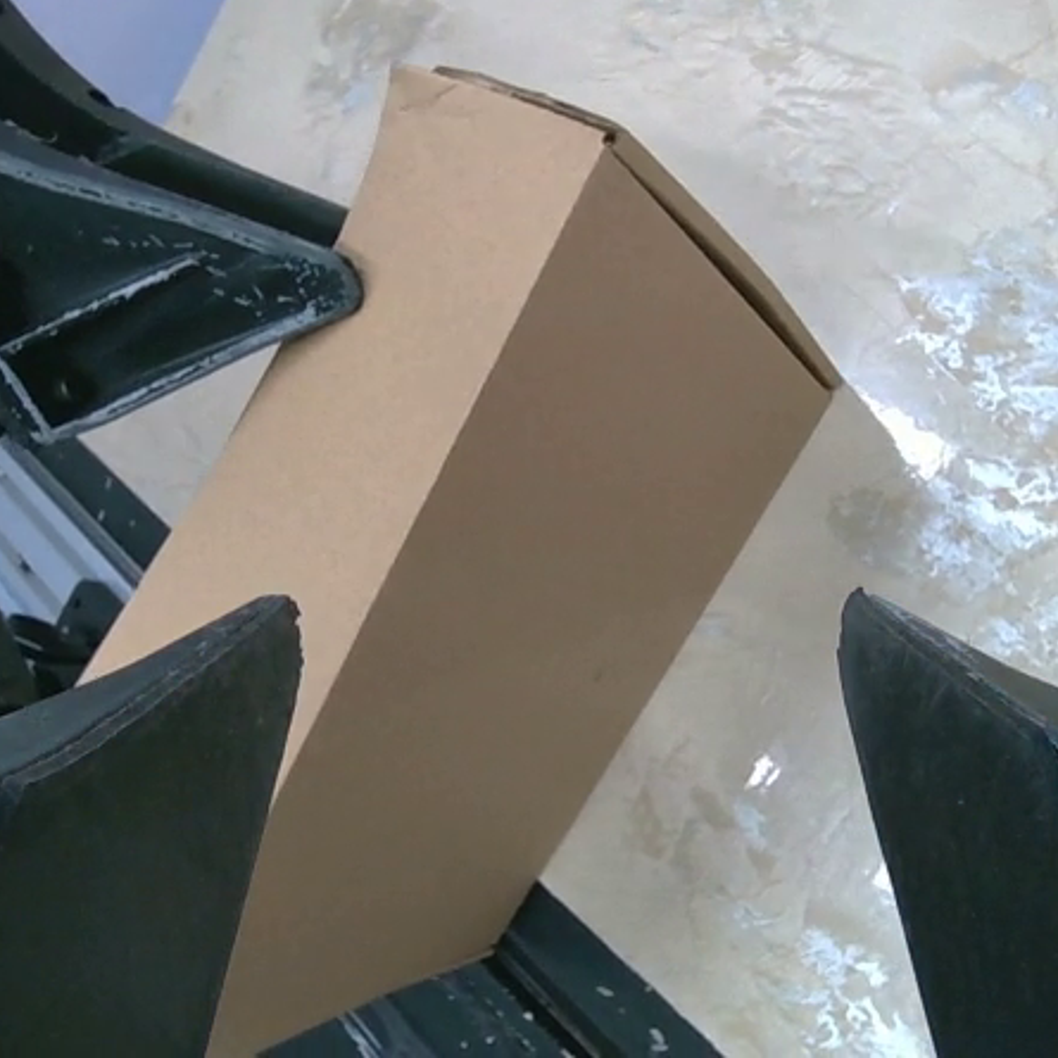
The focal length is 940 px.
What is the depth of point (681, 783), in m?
0.347
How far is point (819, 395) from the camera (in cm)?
33.7
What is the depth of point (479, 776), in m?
0.287
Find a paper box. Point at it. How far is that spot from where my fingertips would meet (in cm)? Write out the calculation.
Where the fingertips would meet: at (564, 614), depth ≈ 14.9 cm
Paper box: at (502, 481), depth ≈ 22.2 cm
Ahead = object depth - fingertip depth = 22.2 - 14.9 = 7.3 cm
Right of the fingertips ≈ -1.5 cm
Down from the fingertips ≈ -2.3 cm
Total distance = √(ahead² + right² + down²) = √(7.3² + (-1.5)² + (-2.3)²) = 7.8 cm
